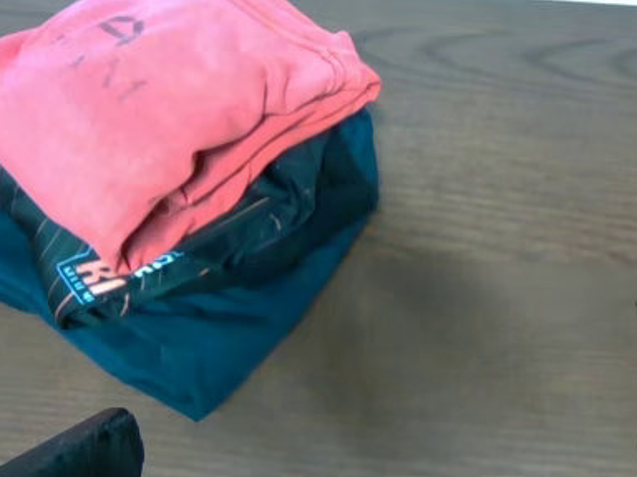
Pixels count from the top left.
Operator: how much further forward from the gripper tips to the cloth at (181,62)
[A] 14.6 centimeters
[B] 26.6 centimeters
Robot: B
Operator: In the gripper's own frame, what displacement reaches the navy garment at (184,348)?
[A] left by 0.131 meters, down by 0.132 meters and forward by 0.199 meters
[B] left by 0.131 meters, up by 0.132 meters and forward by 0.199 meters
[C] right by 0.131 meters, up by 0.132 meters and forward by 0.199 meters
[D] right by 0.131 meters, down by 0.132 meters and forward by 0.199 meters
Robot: A
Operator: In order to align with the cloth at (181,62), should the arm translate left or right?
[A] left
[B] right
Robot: A
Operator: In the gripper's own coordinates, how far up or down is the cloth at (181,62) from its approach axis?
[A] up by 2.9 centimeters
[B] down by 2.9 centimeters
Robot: A
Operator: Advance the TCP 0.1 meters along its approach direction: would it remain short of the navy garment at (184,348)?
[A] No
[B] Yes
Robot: B
